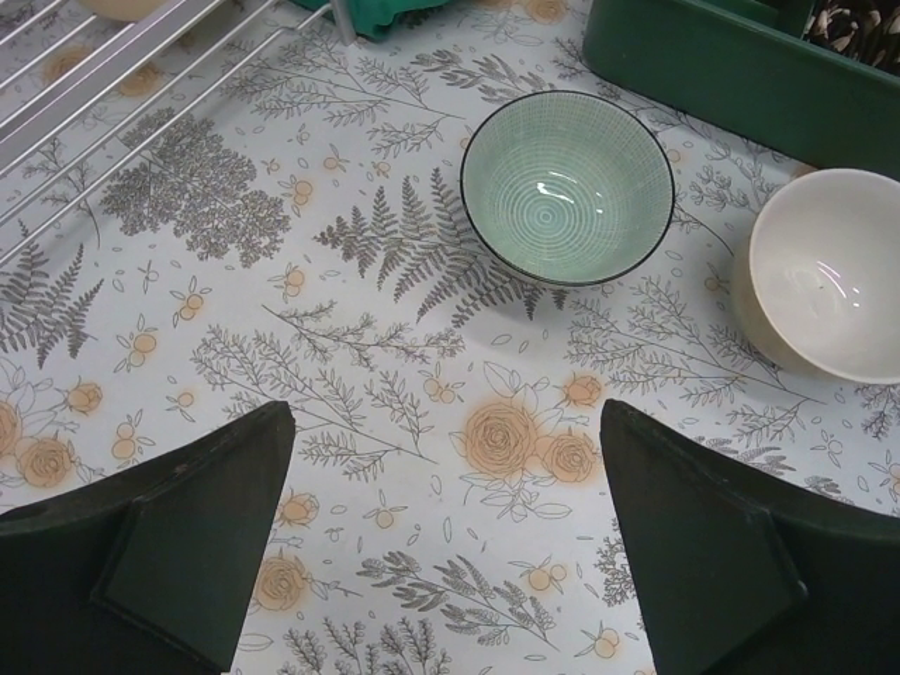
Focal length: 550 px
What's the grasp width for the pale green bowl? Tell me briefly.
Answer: roughly 11.1 cm
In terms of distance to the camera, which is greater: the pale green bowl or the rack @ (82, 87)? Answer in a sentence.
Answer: The pale green bowl is deeper.
